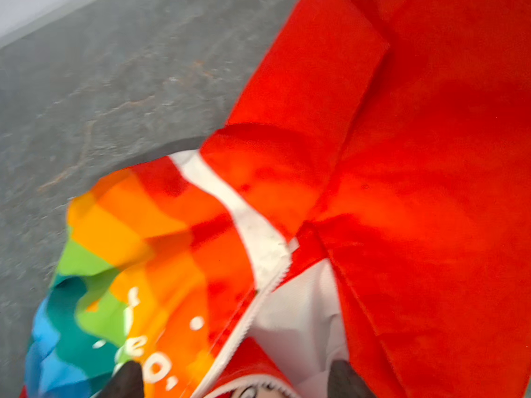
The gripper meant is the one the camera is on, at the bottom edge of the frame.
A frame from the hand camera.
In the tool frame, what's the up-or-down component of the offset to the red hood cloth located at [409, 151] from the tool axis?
23 mm up

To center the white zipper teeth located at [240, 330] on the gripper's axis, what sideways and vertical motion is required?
7 mm to the right, 81 mm down

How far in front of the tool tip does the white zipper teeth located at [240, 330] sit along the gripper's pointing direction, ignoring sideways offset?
90 mm

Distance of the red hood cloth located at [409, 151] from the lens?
200 mm

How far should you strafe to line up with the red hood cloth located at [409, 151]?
113 mm to the right

